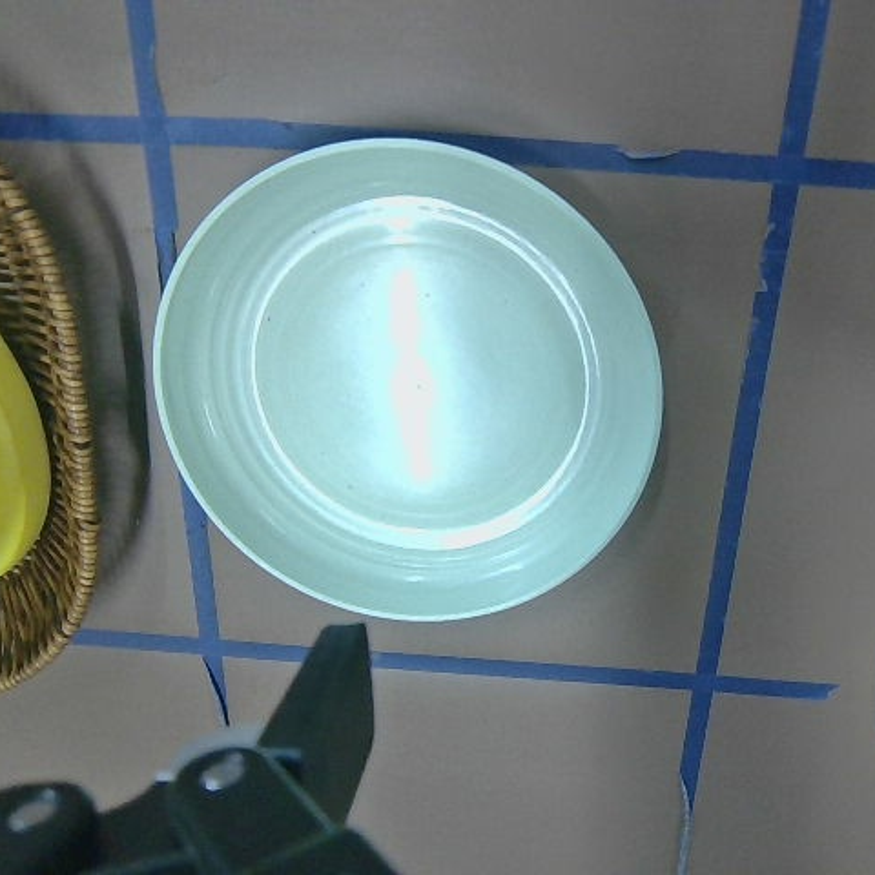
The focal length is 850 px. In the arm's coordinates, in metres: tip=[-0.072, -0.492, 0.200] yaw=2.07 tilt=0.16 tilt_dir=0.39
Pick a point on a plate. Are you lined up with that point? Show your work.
Plate: pixel (409, 374)
Going straight down, the gripper lands at: (610, 361)
Error right in the image ≈ -0.082 m
Error up in the image ≈ -0.008 m
Image right, in the arm's axes = (cos(yaw), sin(yaw)) = (cos(2.07), sin(2.07)) = (-0.479, 0.878)
Image up, in the arm's axes = (-sin(yaw), cos(yaw)) = (-0.878, -0.479)
Move = error right · image right + error up · image up = -0.082 · (-0.479, 0.878) + (-0.008) · (-0.878, -0.479) = (0.046, -0.068) m
Target = tip + move = (-0.072, -0.492) + (0.046, -0.068) = (-0.026, -0.560) m
Distance to move = √(0.046² + (-0.068)²) = 0.082 m
Lined up (within 0.02 m)? 0.082 ≥ 0.02, so no
